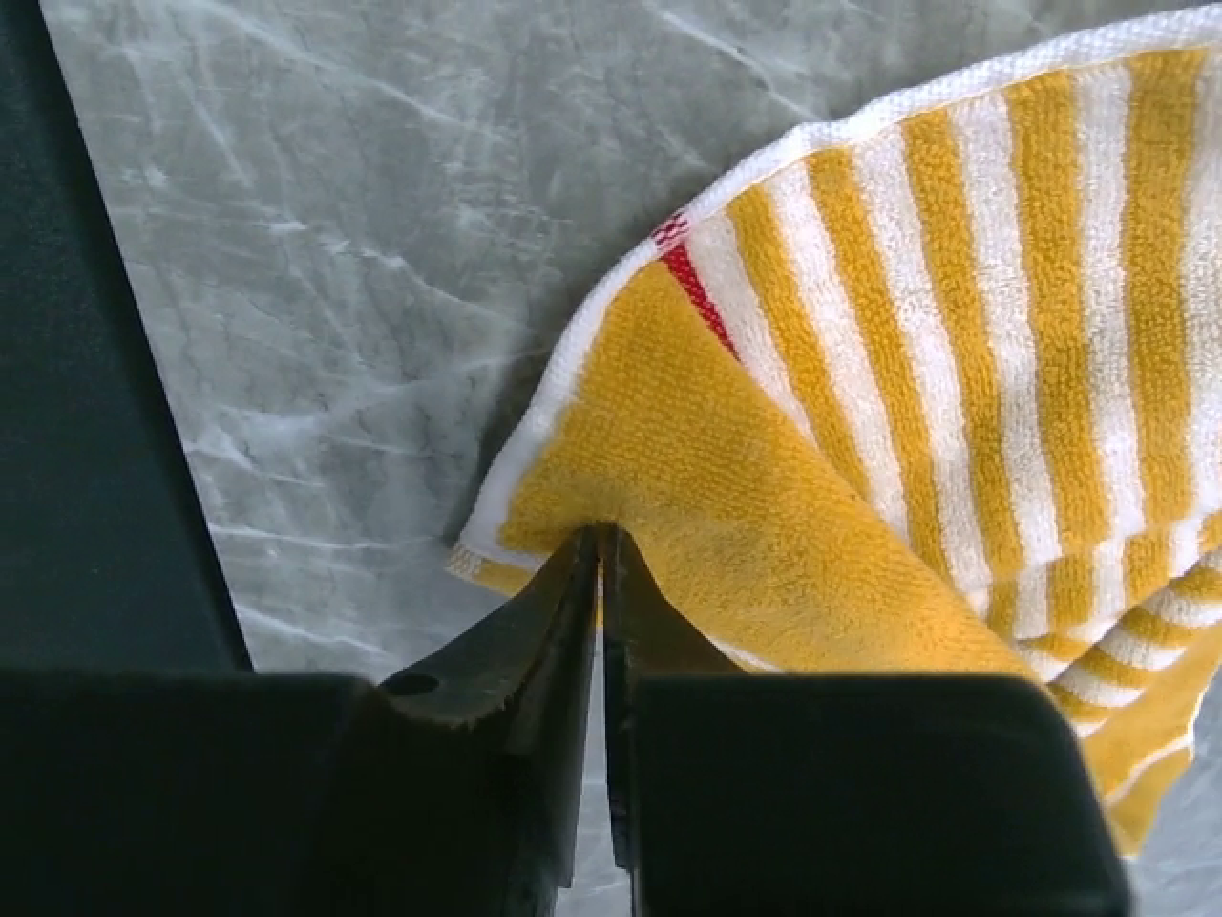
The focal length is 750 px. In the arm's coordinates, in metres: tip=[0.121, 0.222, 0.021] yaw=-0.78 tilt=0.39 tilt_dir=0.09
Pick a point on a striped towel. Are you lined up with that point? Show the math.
Striped towel: pixel (888, 402)
Going straight down, the gripper lands at: (585, 507)
Error right in the picture ≈ 0.063 m
Error up in the picture ≈ 0.020 m
Picture right, in the arm's axes = (cos(yaw), sin(yaw)) = (cos(-0.78), sin(-0.78)) = (0.711, -0.703)
Picture up, in the arm's axes = (-sin(yaw), cos(yaw)) = (0.703, 0.711)
Move = error right × picture right + error up × picture up = 0.063 × (0.711, -0.703) + 0.020 × (0.703, 0.711) = (0.059, -0.030) m
Goal = tip + move = (0.121, 0.222) + (0.059, -0.030) = (0.180, 0.192) m
Length of the move = √(0.059² + (-0.030)²) = 0.066 m
Lined up (within 0.02 m)? 0.066 ≥ 0.02, so no
